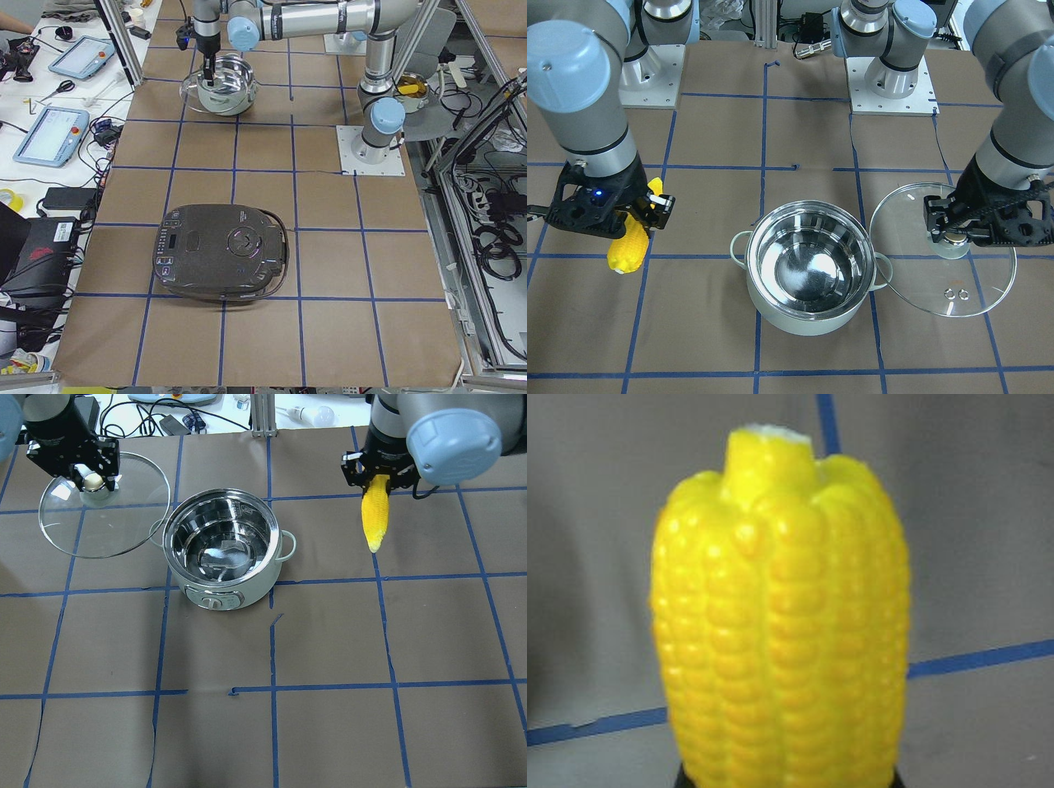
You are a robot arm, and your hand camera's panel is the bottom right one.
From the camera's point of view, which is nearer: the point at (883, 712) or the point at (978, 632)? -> the point at (883, 712)
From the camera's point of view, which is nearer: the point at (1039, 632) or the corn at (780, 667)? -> the corn at (780, 667)
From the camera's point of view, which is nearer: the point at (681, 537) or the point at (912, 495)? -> the point at (681, 537)
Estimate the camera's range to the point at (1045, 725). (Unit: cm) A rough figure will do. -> around 43 cm
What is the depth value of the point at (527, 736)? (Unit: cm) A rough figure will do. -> around 39 cm
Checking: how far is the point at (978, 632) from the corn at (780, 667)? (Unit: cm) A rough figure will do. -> around 34 cm
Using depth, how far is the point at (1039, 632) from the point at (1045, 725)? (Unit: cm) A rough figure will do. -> around 6 cm
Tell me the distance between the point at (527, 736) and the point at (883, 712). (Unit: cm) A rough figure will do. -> around 33 cm
